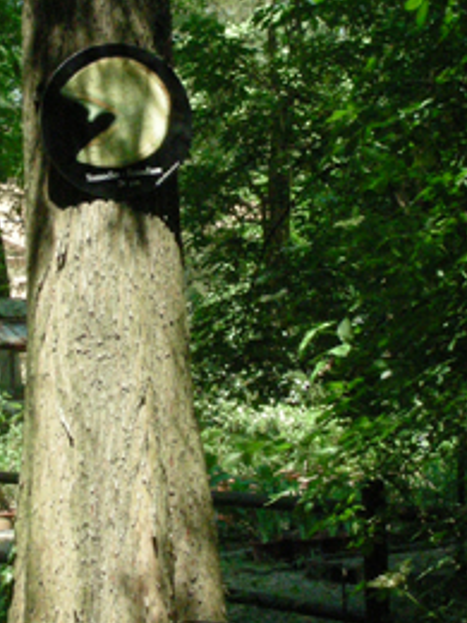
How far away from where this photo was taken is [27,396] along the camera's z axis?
206 inches

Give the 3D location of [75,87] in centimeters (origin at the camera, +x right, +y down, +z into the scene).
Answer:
(-61, -87, 516)

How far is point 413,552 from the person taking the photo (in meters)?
7.24

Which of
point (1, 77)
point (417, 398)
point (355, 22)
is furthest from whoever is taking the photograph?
point (1, 77)

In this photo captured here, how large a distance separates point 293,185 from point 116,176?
193 centimetres

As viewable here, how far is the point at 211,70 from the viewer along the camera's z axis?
8.19 m

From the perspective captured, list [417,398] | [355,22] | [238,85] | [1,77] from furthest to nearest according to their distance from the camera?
[1,77] → [238,85] → [355,22] → [417,398]

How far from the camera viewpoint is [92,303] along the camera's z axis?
5.06 m

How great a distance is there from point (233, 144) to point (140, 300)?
3756 millimetres

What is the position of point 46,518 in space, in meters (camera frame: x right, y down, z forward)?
(-0.69, 0.76, 5.02)

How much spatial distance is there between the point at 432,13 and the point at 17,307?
63.3 feet

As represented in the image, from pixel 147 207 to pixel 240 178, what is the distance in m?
3.61

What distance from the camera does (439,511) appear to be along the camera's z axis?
17.1ft

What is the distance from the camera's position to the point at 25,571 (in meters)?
5.12

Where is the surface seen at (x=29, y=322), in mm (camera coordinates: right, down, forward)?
(-796, 43, 5269)

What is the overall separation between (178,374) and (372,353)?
2.65 feet

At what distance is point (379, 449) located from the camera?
4789 millimetres

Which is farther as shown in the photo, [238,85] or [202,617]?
[238,85]

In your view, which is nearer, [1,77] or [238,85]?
[238,85]

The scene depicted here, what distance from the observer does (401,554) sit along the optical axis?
8.05 meters

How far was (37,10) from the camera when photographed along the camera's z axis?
5.30 metres

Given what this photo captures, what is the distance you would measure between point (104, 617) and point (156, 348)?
0.98 metres

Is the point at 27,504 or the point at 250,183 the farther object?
the point at 250,183
